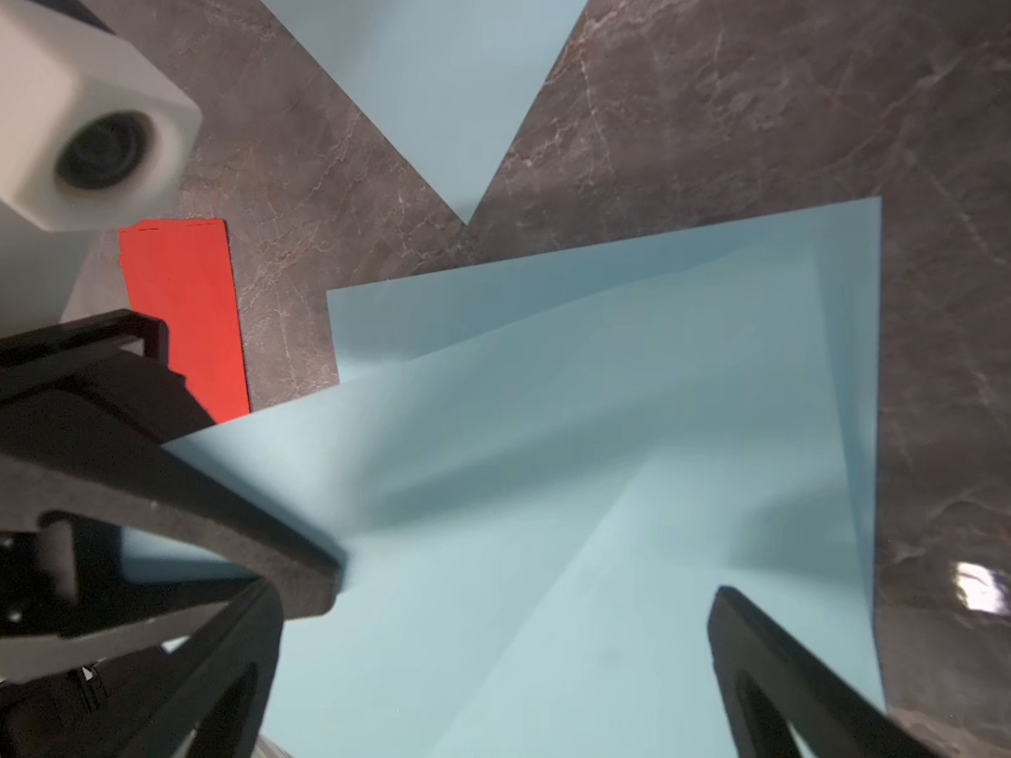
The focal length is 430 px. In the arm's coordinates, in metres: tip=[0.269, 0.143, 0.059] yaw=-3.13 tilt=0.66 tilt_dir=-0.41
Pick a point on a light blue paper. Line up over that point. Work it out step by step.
Light blue paper: pixel (441, 69)
Spot straight below the gripper: (588, 506)
Gap right in the image ≈ -0.057 m
Gap up in the image ≈ 0.130 m
Image right, in the arm's axes = (cos(yaw), sin(yaw)) = (cos(-3.13), sin(-3.13)) = (-1.000, -0.012)
Image up, in the arm's axes = (-sin(yaw), cos(yaw)) = (0.012, -1.000)
Move = gap right · image right + gap up · image up = -0.057 · (-1.000, -0.012) + 0.130 · (0.012, -1.000) = (0.059, -0.129) m
New position = tip + move = (0.269, 0.143) + (0.059, -0.129) = (0.328, 0.014) m
Distance to move = √(0.059² + (-0.129)²) = 0.142 m
Lined up before the move (within 0.02 m)? 0.142 ≥ 0.02, so no
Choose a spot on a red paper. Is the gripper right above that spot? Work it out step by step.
Red paper: pixel (175, 264)
Spot straight below the gripper: (588, 506)
Gap right in the image ≈ -0.307 m
Gap up in the image ≈ 0.074 m
Image right, in the arm's axes = (cos(yaw), sin(yaw)) = (cos(-3.13), sin(-3.13)) = (-1.000, -0.012)
Image up, in the arm's axes = (-sin(yaw), cos(yaw)) = (0.012, -1.000)
Move = gap right · image right + gap up · image up = -0.307 · (-1.000, -0.012) + 0.074 · (0.012, -1.000) = (0.308, -0.070) m
New position = tip + move = (0.269, 0.143) + (0.308, -0.070) = (0.577, 0.073) m
Distance to move = √(0.308² + (-0.070)²) = 0.316 m
Lined up (within 0.02 m)? 0.316 ≥ 0.02, so no
